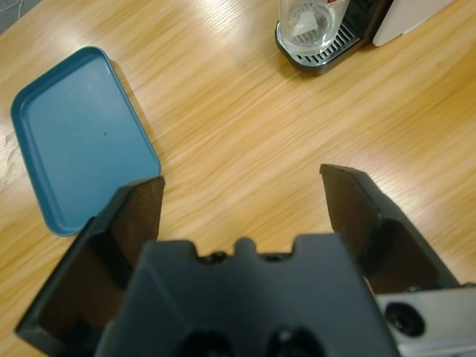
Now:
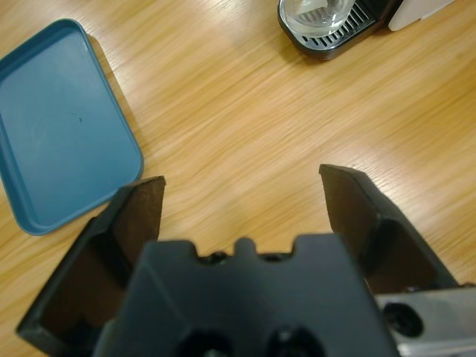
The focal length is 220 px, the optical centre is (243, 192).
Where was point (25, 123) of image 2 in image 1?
[54, 138]
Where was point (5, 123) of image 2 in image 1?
[36, 138]
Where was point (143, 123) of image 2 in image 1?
[160, 135]
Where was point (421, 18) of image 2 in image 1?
[402, 34]
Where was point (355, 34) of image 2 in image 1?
[344, 51]
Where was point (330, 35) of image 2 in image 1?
[321, 53]
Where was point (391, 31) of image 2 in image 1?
[376, 46]
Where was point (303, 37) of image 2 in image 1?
[297, 56]
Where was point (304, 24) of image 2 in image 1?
[298, 45]
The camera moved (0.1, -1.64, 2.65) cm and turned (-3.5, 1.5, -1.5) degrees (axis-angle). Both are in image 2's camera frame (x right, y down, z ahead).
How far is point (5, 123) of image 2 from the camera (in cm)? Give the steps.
Match in image 1: (36, 138)
Lens distortion: too large to triangulate
Depth by eye ≈ 27.4 cm
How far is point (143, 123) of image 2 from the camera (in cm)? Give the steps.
Match in image 1: (160, 135)
Lens distortion: small
Without the rotation = (160, 135) rotated by (3.5, -1.5, 1.5) degrees = (153, 117)
Disparity in x = 153 - 143 = 10 px
Pixels from centre = 153 - 243 = -90 px
Depth = (focal length * move right - pixels from centre * move ahead) / disparity = (220 * 0.1 - (-90) * 2.65) / 10 = (22 - (-238.5)) / 10 = 260.5 / 10 = 26.1 cm
